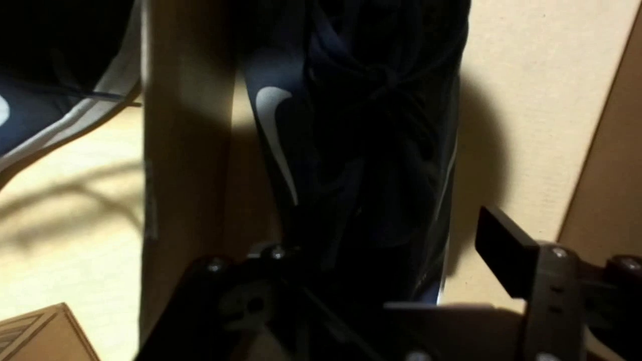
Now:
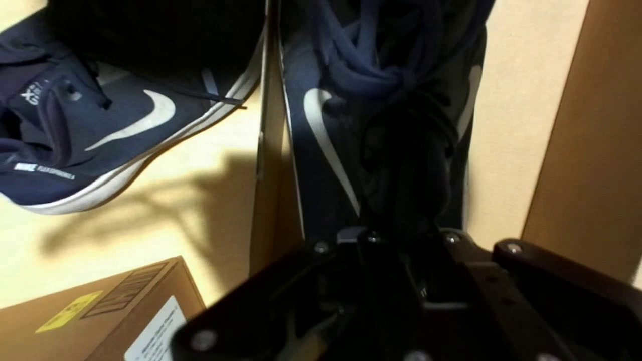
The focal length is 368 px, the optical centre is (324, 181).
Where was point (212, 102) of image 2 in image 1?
[73, 99]
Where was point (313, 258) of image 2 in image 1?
on the gripper
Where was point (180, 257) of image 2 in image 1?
[63, 305]
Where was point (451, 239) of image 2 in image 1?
on the gripper
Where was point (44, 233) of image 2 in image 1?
out of view
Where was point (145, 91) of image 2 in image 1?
out of view
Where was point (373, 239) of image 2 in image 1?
on the gripper
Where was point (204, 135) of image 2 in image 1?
[82, 142]
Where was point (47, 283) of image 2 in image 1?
out of view
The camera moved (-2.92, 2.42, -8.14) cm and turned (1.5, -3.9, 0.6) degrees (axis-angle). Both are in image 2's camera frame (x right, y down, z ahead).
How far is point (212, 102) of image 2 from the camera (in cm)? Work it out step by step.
Match in image 1: (73, 99)
Lens distortion: small
With the camera's turn undone = (73, 99) rotated by (-1.5, 3.9, -0.6) degrees = (109, 115)
Shift in x = 109 - 212 = -103 px
Pixels from centre = 109 - 324 = -215 px
Depth = (focal length * move right - pixels from centre * move ahead) / shift = (368 * (-2.92) - (-215) * (-8.14)) / (-103) = (-1074.56 - 1750.1) / (-103) = -2824.66 / (-103) = 27.4 cm
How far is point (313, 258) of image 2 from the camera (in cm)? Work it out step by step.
Match in image 1: it moves with the camera, so can't triangulate
Estimated depth ≈ 11.4 cm
